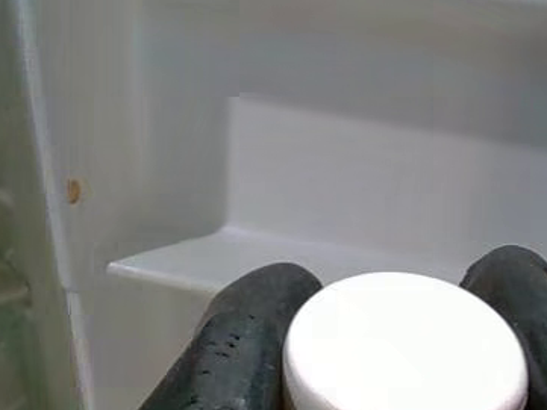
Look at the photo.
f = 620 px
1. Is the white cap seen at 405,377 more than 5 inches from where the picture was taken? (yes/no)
no
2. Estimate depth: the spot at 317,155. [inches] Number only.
15
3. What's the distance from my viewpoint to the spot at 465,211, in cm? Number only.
37
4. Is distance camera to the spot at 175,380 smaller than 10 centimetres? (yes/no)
yes
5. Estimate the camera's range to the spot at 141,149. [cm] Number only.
42
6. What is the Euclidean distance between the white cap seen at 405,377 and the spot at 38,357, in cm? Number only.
68
